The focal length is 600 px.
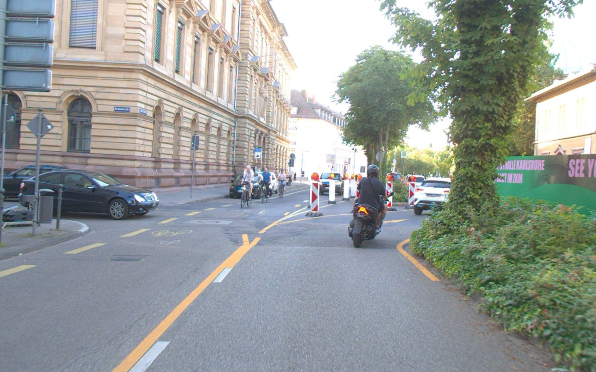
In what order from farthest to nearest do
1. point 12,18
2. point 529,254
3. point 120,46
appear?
point 120,46, point 12,18, point 529,254

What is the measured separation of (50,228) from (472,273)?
10.6 m

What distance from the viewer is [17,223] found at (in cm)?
1452

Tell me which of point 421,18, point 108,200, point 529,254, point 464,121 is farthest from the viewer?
point 108,200

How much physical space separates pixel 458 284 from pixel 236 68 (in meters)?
41.6

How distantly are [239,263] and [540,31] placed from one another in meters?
6.62

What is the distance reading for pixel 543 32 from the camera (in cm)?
1047

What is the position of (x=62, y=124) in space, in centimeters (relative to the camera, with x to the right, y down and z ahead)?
(-1082, -272, 2749)

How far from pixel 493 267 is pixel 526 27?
5.28 meters

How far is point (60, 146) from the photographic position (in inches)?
1078

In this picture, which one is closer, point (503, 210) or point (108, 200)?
point (503, 210)

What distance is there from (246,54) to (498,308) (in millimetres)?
44420

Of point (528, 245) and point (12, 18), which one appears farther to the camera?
point (12, 18)

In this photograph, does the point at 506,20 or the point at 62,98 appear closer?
the point at 506,20

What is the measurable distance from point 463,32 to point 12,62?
1026cm

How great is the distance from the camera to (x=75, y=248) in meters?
12.1

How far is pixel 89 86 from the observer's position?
27.3m

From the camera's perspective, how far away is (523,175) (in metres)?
14.8

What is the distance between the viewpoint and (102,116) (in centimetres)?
2731

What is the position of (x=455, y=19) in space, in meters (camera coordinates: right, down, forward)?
(2.89, -2.91, 10.89)

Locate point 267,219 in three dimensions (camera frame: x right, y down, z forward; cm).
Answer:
(-98, 104, 1934)

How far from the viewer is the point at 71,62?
2700cm

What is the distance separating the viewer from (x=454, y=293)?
794 cm
